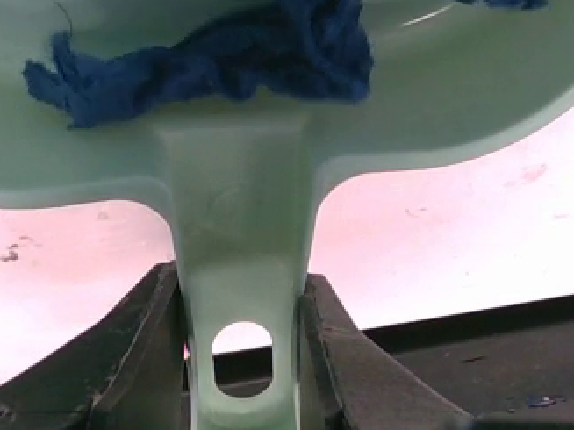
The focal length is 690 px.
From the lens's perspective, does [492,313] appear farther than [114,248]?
Yes

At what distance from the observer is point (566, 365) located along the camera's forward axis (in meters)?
0.286

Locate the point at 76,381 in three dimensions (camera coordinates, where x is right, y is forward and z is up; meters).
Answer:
(-0.026, 0.085, -0.021)

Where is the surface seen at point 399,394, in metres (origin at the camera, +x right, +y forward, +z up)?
(0.013, 0.083, -0.021)

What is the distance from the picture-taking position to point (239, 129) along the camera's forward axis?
0.118 meters

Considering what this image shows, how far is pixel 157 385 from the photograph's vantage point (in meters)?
0.113

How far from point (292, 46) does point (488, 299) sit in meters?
0.146

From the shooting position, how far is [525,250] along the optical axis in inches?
8.41

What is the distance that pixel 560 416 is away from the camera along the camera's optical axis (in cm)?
32.0

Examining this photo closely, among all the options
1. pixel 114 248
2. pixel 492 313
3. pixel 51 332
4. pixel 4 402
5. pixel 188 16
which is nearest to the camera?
pixel 4 402

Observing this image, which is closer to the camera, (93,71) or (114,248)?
(93,71)

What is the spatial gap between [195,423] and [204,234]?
4.8cm

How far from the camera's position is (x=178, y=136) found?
0.118 meters

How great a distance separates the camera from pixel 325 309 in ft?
0.386

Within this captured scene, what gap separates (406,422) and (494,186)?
124 mm

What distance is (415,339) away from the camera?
0.812ft

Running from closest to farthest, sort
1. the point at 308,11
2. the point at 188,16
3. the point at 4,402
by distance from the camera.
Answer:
1. the point at 4,402
2. the point at 308,11
3. the point at 188,16

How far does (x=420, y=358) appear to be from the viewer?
257 mm

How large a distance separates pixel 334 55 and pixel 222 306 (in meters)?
0.052

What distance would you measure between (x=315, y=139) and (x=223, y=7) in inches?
1.21

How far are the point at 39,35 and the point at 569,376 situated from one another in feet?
0.841

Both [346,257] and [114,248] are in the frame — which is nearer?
[114,248]

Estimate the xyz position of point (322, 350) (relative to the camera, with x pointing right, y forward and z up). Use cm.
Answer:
(0.5, 9.9, -1.9)
